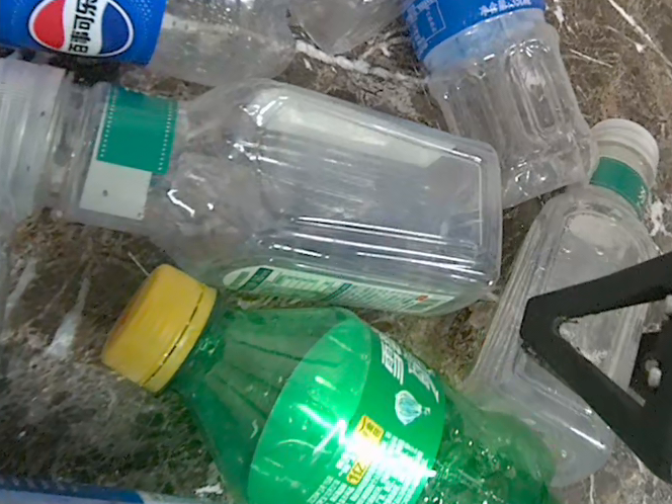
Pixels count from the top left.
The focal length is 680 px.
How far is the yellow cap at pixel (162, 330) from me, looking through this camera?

I'd say 7.9 inches.

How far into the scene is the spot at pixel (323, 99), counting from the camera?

The spot at pixel (323, 99) sits about 8.9 inches away.

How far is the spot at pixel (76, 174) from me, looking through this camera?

I'd estimate 8.1 inches.

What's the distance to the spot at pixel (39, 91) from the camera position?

Depth: 8.0 inches.

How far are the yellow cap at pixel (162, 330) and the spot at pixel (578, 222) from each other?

Around 6.8 inches, point to point.

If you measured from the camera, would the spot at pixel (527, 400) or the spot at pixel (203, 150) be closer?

Should be the spot at pixel (203, 150).

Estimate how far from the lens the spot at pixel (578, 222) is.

Approximately 11.0 inches.

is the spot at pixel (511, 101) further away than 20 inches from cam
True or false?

false

